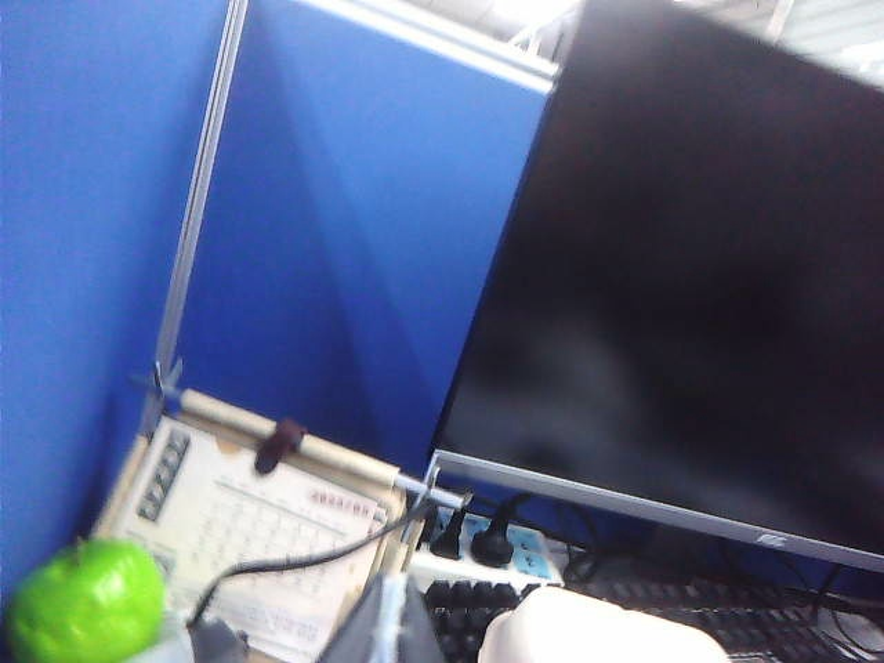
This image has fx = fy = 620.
**Question:** To get farther from the calendar, which way should the gripper slide sideways in the camera's view, right or left?
**Answer:** right

**Question:** Which side of the photo is the green apple on, right or left?
**Answer:** left

